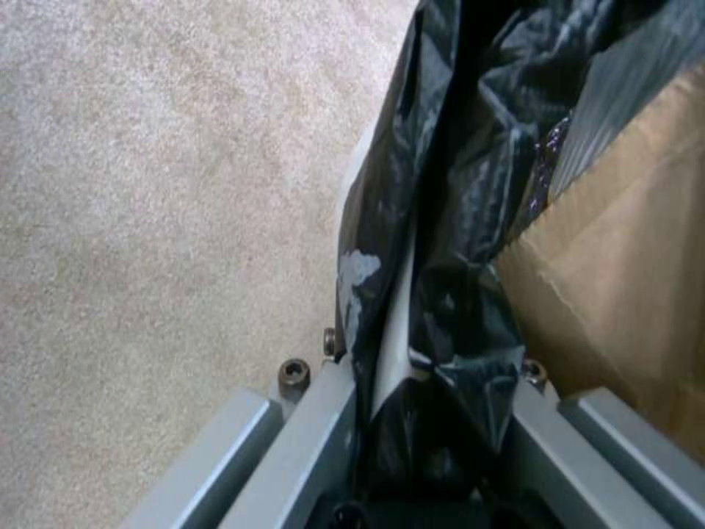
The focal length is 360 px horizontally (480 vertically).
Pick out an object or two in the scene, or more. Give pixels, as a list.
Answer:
- black bag [441, 220]

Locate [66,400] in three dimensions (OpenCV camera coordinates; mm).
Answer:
(-236, 85, 295)

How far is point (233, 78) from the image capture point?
0.451 m

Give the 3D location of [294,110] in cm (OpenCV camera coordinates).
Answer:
(-8.1, -16.3, 51.3)

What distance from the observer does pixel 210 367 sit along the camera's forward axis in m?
0.381

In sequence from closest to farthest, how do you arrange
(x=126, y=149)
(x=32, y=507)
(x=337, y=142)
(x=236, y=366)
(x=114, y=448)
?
(x=32, y=507) < (x=114, y=448) < (x=126, y=149) < (x=236, y=366) < (x=337, y=142)

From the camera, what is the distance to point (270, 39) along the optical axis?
50.4cm

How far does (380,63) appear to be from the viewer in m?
0.699

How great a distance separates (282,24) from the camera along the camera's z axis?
1.722ft

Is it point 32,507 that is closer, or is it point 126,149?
point 32,507

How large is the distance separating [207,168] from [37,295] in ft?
0.591

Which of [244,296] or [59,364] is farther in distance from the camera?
[244,296]

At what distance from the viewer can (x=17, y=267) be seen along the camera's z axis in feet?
0.935

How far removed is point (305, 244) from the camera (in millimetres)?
491

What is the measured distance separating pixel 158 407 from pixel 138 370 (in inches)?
1.28

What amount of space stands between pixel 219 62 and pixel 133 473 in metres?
0.351

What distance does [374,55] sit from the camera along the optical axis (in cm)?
69.1

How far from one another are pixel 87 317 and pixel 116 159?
116 millimetres
